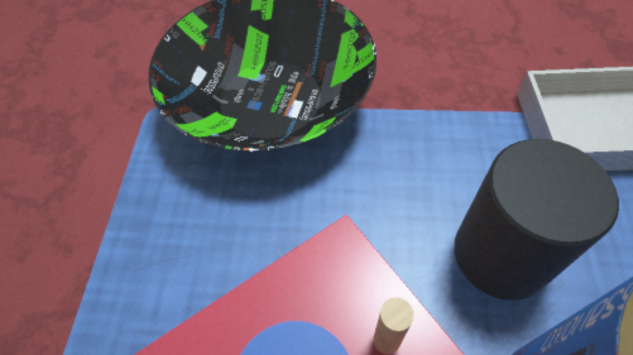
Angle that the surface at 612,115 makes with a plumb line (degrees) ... 90
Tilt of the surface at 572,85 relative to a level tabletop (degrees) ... 89
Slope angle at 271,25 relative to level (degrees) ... 46
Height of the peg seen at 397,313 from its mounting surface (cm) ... 4
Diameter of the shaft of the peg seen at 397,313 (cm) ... 1
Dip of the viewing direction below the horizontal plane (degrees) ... 58
